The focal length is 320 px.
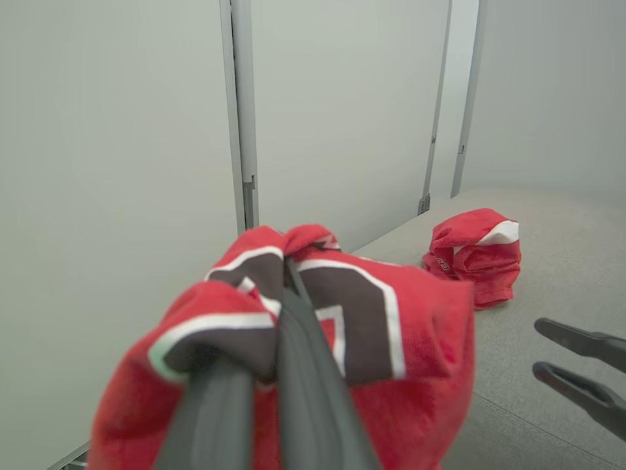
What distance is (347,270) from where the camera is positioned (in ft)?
0.285

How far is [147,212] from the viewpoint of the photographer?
549mm

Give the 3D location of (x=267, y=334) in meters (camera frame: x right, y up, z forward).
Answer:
(-0.009, -0.021, 0.066)

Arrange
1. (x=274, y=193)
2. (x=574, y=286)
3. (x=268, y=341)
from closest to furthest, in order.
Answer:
(x=268, y=341), (x=574, y=286), (x=274, y=193)

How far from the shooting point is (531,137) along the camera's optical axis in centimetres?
126.9

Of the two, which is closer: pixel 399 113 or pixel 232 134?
pixel 232 134

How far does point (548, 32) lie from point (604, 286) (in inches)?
39.45

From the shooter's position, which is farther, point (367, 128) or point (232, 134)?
point (367, 128)

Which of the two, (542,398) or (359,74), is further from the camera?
(359,74)

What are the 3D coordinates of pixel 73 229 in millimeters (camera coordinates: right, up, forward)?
(-378, 8, 457)

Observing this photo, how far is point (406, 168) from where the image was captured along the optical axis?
1394mm

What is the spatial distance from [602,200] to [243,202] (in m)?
1.028

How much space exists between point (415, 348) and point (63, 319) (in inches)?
23.73

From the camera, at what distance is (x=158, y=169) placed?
54.8cm

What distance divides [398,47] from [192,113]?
2.711 ft

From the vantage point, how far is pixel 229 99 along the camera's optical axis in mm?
633

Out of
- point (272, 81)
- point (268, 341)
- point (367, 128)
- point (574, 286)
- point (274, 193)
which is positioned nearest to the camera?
point (268, 341)

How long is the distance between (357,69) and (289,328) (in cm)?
101.9

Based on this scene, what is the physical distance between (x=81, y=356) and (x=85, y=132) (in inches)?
15.14

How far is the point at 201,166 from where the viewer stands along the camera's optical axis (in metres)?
0.619

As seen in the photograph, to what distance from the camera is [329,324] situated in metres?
0.078

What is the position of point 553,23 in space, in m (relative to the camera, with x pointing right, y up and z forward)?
(0.799, 0.703, 1.095)

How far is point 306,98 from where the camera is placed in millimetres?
809
